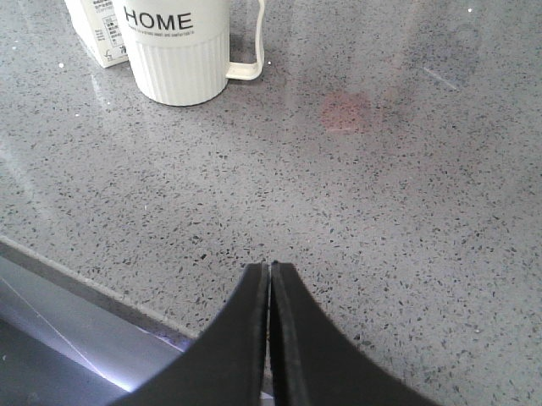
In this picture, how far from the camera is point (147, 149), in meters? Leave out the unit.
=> 0.291
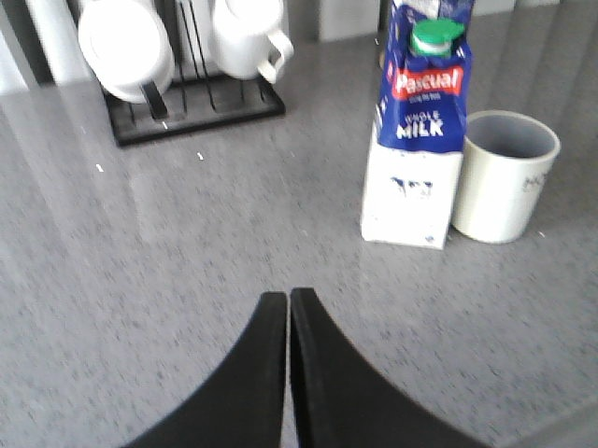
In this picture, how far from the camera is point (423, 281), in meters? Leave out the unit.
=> 0.405
